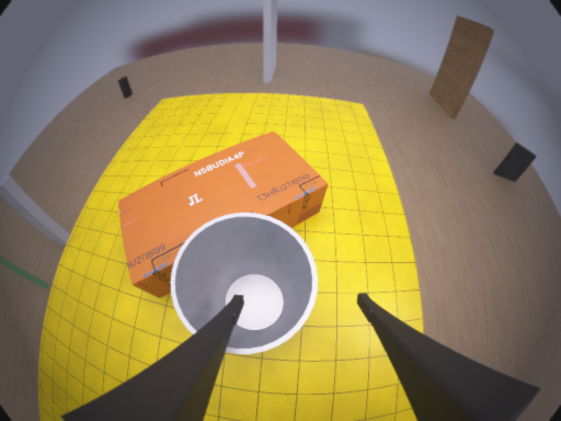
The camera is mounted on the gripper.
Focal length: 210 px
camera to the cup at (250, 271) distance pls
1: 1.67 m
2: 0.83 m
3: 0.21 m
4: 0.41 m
3: 0.21 m

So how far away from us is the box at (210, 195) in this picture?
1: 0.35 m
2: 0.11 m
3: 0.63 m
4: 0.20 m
4: 0.20 m

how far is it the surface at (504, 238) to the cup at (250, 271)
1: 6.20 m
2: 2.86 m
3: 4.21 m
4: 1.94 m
4: 1.94 m

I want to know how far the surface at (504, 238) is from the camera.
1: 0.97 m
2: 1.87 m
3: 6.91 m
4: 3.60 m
1: 0.97 m

